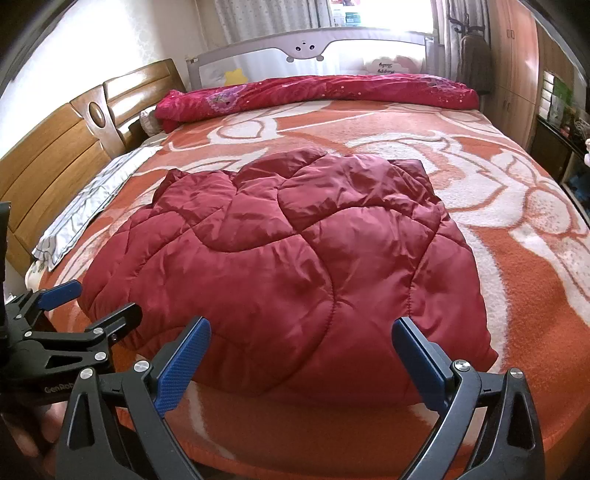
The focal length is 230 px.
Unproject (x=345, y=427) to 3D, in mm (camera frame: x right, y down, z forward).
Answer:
(43, 162, 163)

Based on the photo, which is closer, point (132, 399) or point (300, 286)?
point (132, 399)

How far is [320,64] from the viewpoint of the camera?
1.173 meters

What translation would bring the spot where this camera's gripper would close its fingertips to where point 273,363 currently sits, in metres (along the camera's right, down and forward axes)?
(-0.019, 0.042, 0.018)

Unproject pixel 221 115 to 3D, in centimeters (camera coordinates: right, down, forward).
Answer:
(-39.9, -71.0, 96.7)

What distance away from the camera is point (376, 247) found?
183 millimetres

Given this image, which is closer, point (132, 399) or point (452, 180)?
point (132, 399)

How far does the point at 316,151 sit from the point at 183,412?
1.277ft

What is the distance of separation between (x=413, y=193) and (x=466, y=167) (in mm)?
343

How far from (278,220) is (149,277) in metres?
0.145

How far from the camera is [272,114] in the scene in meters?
0.835

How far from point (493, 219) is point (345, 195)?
30.6 cm

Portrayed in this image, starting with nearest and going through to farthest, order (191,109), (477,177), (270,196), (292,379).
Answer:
1. (292,379)
2. (270,196)
3. (477,177)
4. (191,109)

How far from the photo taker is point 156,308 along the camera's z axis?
171 mm

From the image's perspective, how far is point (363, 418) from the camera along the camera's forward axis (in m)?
0.165

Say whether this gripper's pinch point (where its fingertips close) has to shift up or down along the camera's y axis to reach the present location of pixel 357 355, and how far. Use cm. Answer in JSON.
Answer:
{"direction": "down", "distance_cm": 3.3}

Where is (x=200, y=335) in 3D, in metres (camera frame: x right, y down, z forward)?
(-0.049, 0.040, 0.100)

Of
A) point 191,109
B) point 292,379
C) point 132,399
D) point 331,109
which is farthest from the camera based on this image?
point 191,109

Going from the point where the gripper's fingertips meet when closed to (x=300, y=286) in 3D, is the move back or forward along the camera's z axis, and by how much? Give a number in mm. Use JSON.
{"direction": "forward", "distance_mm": 42}

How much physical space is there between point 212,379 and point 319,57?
1.749 meters

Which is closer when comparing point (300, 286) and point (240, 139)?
point (300, 286)

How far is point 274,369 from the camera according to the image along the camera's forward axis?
0.147 metres

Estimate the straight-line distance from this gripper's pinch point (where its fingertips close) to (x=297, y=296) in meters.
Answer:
0.038

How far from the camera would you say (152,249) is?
220 mm

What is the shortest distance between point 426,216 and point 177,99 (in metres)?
1.423

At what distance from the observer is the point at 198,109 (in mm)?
955

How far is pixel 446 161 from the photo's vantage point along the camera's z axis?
1.437ft
